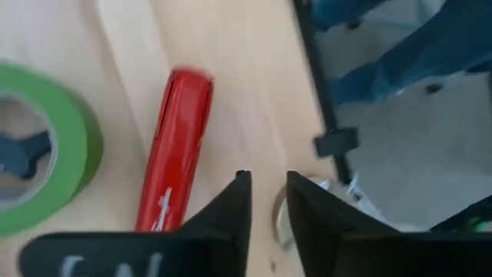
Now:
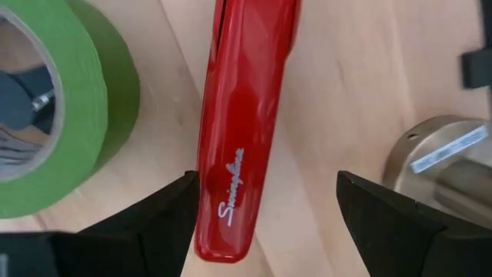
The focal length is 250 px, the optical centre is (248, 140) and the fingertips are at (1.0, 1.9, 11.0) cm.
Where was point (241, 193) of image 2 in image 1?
[168, 216]
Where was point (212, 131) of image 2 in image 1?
[152, 180]
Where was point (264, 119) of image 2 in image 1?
[185, 171]
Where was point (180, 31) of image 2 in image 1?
[137, 114]
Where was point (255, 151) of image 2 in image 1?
[180, 190]
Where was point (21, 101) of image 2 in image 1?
[20, 157]
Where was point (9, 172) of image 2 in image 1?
[4, 205]
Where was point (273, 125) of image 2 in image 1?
[192, 174]
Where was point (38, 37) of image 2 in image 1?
[47, 116]
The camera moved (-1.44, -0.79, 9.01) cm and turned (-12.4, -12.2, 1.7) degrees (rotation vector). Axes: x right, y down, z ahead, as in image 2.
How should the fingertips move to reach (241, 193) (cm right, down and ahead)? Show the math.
Match in image 1: (168, 216)
Lens distortion: small
With the camera's turn undone = (168, 216) rotated by (12.4, 12.2, -1.7) degrees = (227, 159)
Shift in y = 159 - 193 = -34 px
Pixels from centre = 159 - 140 = 19 px
Depth = (focal length * move down - pixels from centre * move ahead) / shift = (250 * (-0.79) - 19 * 9.01) / (-34) = (-197.5 - 171.19) / (-34) = -368.69 / (-34) = 10.8 cm
Right of the camera = (x - centre x) * depth / focal length = (241 - 248) * 10.8 / 250 = -0.3 cm
Down from the camera = (y - centre y) * depth / focal length = (193 - 140) * 10.8 / 250 = 2.3 cm
Offset = (right, down, depth) - fingertips = (-0.3, 2.3, 10.8) - (1.0, 1.9, 11.0) = (-1.3, 0.4, -0.2) cm
If I closed now, would that point be between the fingertips? yes
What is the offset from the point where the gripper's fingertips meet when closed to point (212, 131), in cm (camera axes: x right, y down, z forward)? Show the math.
Match in image 1: (152, 180)
Lens distortion: small
With the camera's turn undone = (152, 180) rotated by (12.4, 12.2, -1.7) degrees = (211, 127)
Shift in y = 127 - 131 = -4 px, too small to triangulate
Depth by eye: about 11.3 cm
Right of the camera = (x - centre x) * depth / focal length = (212 - 248) * 11.3 / 250 = -1.6 cm
Down from the camera = (y - centre y) * depth / focal length = (131 - 140) * 11.3 / 250 = -0.4 cm
Offset = (right, down, depth) - fingertips = (-1.6, -0.4, 11.3) - (1.0, 1.9, 11.0) = (-2.6, -2.3, 0.3) cm
If I closed now, would that point be between the fingertips? no
